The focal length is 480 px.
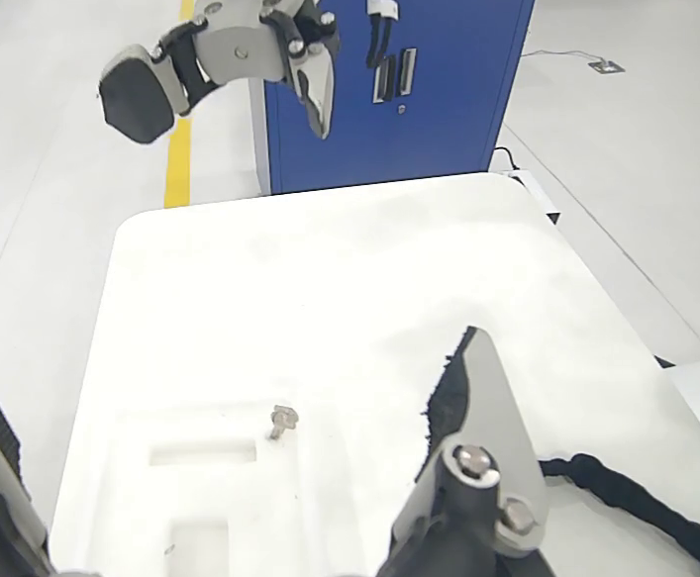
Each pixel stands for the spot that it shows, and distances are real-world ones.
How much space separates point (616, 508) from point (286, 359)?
312mm

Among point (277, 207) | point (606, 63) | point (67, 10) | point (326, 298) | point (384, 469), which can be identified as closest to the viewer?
point (384, 469)

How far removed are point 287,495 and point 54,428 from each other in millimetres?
970

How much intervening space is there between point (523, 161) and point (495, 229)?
4.793ft

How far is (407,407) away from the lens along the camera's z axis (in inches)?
19.36

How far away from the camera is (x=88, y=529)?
0.340 meters

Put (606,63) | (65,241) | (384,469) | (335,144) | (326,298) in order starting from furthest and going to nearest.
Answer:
(606,63)
(65,241)
(335,144)
(326,298)
(384,469)

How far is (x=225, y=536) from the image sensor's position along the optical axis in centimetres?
35.5

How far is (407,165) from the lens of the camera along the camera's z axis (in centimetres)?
143.9

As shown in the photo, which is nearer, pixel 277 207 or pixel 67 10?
pixel 277 207

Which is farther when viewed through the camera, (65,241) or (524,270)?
(65,241)

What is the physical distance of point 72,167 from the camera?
1.887 m

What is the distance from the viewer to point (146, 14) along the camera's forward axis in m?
3.291

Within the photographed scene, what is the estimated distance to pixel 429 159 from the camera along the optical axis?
1.443 m

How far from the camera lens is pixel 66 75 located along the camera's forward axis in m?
2.601

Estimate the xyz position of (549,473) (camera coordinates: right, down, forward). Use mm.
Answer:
(164, 156, 443)

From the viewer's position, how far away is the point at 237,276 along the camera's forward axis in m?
0.609

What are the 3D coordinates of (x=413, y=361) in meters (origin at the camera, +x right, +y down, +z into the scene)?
(0.065, 0.077, 0.533)

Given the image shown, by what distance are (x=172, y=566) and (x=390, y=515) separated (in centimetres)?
18.5

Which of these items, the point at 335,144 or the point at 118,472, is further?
the point at 335,144

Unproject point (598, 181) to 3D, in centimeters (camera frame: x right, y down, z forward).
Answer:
(85.4, -37.4, 192.9)

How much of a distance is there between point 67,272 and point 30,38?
2.924m

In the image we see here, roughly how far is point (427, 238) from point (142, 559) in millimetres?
513
